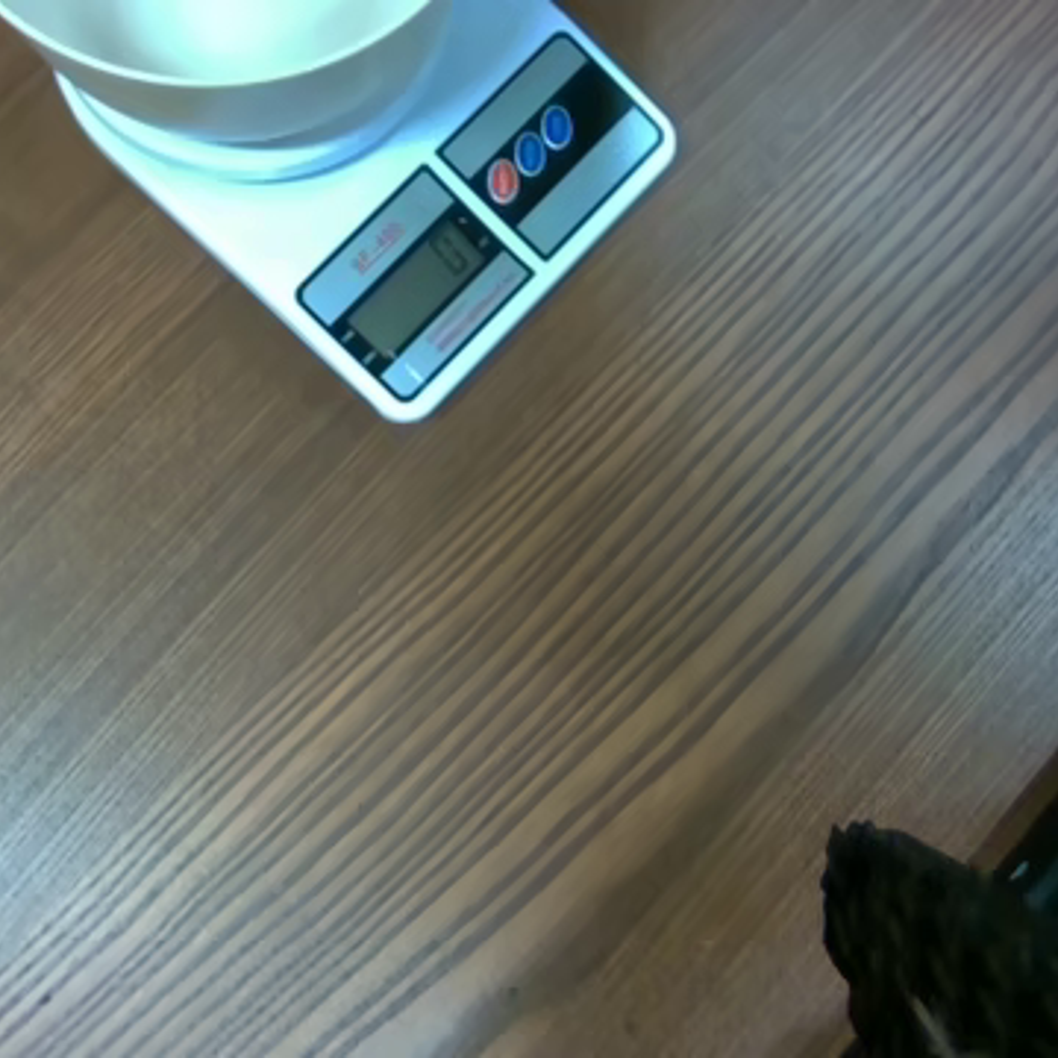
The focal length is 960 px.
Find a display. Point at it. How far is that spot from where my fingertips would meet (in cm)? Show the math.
Where the fingertips would meet: pixel (398, 868), depth ≈ 9.5 cm
Display: pixel (442, 265), depth ≈ 33.3 cm
Ahead = object depth − fingertip depth = 33.3 − 9.5 = 23.8 cm
Right of the fingertips ≈ 1.3 cm
Down from the fingertips ≈ -12.6 cm
Total distance = √(ahead² + right² + down²) = √(23.8² + 1.3² + (-12.6)²) = 27.0 cm
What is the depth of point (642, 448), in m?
0.349
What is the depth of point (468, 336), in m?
0.334
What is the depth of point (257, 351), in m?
0.347
